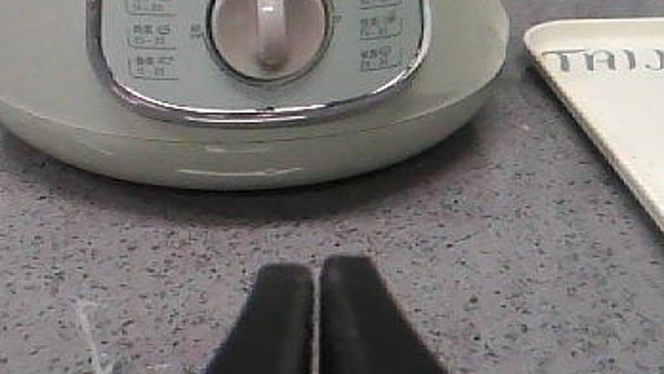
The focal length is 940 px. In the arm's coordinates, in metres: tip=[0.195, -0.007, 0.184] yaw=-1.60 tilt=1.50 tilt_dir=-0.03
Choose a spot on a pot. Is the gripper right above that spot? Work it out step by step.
Pot: pixel (233, 14)
Going straight down, the gripper lands: below the image
Offset right in the image ≈ -0.021 m
Offset up in the image ≈ 0.194 m
Image right, in the arm's axes = (cos(yaw), sin(yaw)) = (cos(-1.60), sin(-1.60)) = (-0.029, -1.000)
Image up, in the arm's axes = (-sin(yaw), cos(yaw)) = (1.000, -0.029)
Move = offset right × image right + offset up × image up = -0.021 × (-0.029, -1.000) + 0.194 × (1.000, -0.029) = (0.195, 0.015) m
Goal = tip + move = (0.195, -0.007) + (0.195, 0.015) = (0.390, 0.008) m
Distance to move = √(0.195² + 0.015²) = 0.196 m
Lined up (within 0.02 m)? 0.196 ≥ 0.02, so no
